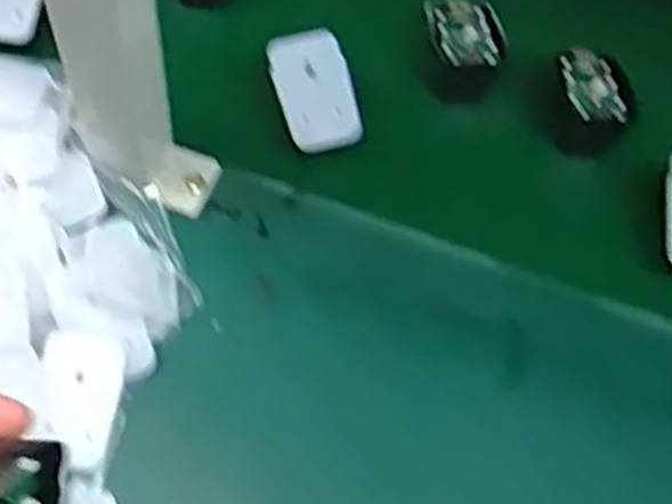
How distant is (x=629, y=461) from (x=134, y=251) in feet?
0.940

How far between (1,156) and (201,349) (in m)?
0.152

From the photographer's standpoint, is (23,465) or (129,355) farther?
(129,355)

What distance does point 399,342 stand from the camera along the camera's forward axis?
506mm

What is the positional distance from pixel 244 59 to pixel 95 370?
0.826 feet

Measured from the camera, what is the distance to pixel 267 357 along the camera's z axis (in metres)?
0.502

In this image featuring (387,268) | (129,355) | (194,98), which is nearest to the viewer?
(129,355)

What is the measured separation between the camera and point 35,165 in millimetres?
480

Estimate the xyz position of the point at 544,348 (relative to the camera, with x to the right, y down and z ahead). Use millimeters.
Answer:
(115, 54, 511)

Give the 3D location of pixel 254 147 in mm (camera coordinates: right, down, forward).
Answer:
(-53, -68, 584)

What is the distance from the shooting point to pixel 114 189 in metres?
0.497

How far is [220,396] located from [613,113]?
0.291 metres

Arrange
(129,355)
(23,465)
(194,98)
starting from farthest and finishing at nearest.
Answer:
(194,98) → (129,355) → (23,465)

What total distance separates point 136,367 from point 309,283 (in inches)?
4.37

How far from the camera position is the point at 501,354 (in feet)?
1.666

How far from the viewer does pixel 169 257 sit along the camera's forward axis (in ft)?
1.641

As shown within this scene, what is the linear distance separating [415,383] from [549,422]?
0.073 m

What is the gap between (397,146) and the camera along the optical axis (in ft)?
2.031

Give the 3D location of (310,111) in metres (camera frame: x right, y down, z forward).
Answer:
(-0.016, -0.085, 0.550)

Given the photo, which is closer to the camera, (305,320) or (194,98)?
(305,320)

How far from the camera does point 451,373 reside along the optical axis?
1.643 feet

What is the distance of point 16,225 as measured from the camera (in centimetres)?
46.9
